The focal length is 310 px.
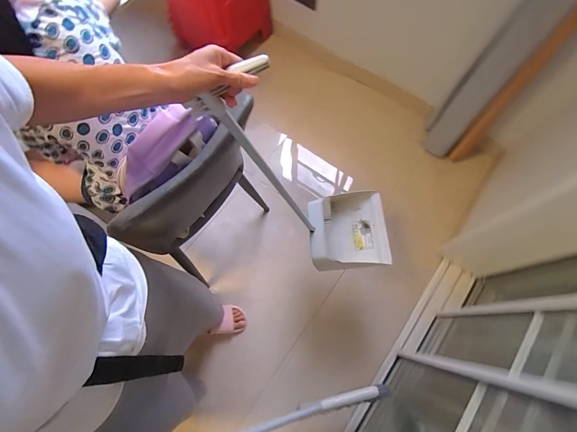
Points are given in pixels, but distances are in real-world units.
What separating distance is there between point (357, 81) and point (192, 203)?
3.878 feet

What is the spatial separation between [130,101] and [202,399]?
1.064 meters

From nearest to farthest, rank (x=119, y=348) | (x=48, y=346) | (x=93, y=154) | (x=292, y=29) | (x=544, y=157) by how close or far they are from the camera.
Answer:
(x=48, y=346), (x=119, y=348), (x=93, y=154), (x=544, y=157), (x=292, y=29)

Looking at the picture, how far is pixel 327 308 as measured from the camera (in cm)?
126.1

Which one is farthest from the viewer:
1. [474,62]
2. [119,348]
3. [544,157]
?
[544,157]

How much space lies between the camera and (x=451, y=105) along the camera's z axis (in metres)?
1.342

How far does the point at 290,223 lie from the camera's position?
1332 millimetres

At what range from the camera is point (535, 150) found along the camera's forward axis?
134.0 cm

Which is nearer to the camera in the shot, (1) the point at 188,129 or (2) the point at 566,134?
(1) the point at 188,129

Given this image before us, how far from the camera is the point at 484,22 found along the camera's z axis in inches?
41.96

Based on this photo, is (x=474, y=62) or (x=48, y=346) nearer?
(x=48, y=346)

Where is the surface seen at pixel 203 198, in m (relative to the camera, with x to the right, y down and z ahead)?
(-0.211, -0.043, 0.769)

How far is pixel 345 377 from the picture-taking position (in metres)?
1.149

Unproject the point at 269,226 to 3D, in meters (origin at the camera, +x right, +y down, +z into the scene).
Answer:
(-0.083, 0.044, 1.341)

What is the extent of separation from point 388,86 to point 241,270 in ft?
3.612

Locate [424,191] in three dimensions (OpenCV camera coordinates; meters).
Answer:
(0.721, -0.130, 1.637)

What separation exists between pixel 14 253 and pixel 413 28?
1410 mm

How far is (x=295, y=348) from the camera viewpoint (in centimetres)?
122.3

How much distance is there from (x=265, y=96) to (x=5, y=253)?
147.2 cm

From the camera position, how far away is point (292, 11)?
1433 mm

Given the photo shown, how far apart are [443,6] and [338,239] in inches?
36.35

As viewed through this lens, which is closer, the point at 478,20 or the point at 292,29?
the point at 478,20

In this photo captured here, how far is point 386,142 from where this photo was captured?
164.1 centimetres
